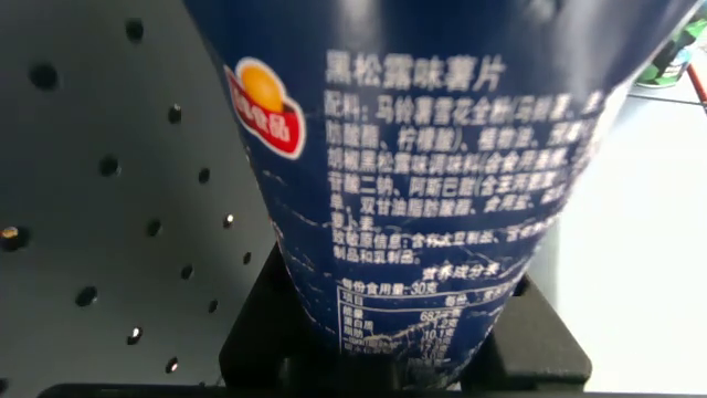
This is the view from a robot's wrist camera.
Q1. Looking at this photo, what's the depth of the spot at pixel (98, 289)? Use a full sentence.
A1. The spot at pixel (98, 289) lies at roughly 3.8 inches from the camera.

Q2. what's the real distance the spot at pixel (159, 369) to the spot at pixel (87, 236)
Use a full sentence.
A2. A straight line from the spot at pixel (159, 369) to the spot at pixel (87, 236) would be 2.2 inches long.

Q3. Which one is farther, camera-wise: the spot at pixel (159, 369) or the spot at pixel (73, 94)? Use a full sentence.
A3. Measured from the camera, the farther of the spot at pixel (159, 369) and the spot at pixel (73, 94) is the spot at pixel (159, 369).

